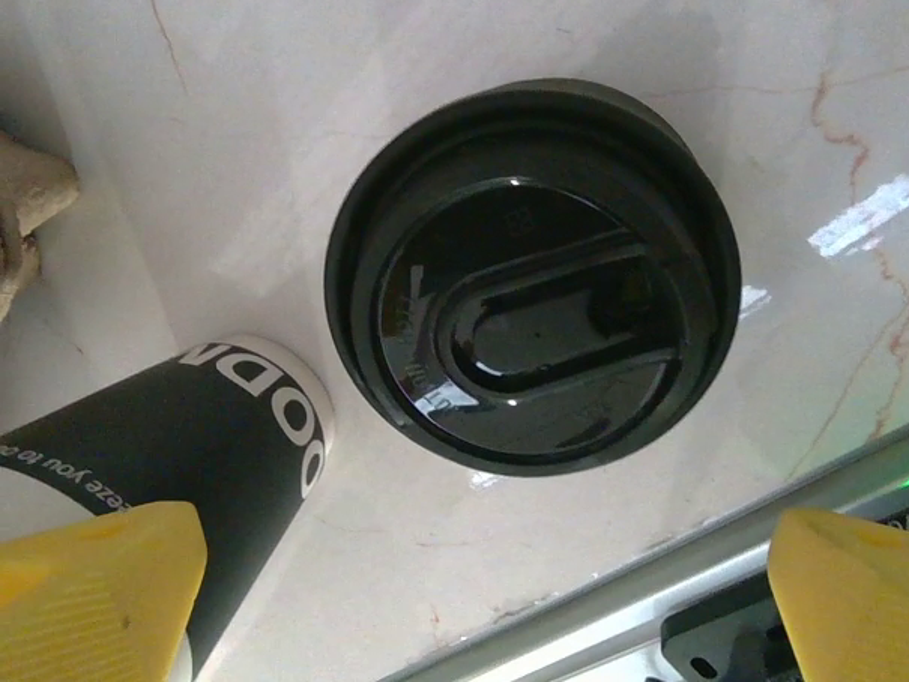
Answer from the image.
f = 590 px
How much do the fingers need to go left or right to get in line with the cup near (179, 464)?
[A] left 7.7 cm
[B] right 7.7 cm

[A] left 7.7 cm

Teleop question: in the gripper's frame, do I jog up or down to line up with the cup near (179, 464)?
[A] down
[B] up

[A] down

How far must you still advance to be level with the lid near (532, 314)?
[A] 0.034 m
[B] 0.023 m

[A] 0.034 m

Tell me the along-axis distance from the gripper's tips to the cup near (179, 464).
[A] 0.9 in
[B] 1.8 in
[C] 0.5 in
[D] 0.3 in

[B] 1.8 in

